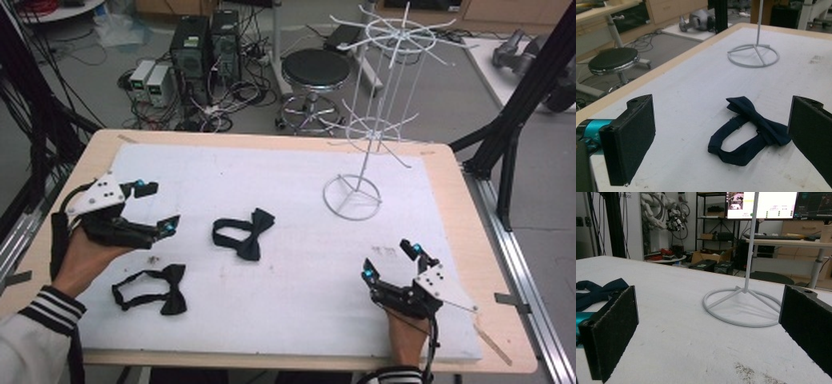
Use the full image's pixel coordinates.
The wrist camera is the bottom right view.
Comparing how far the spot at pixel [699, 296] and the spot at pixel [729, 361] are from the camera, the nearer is the spot at pixel [729, 361].
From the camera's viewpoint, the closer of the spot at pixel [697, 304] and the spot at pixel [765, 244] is the spot at pixel [697, 304].
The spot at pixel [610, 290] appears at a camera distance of 29.8 cm.
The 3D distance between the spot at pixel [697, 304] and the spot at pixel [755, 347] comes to 12.5 cm.
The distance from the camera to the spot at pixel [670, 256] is 303.2 cm.
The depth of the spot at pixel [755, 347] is 20.4 cm.
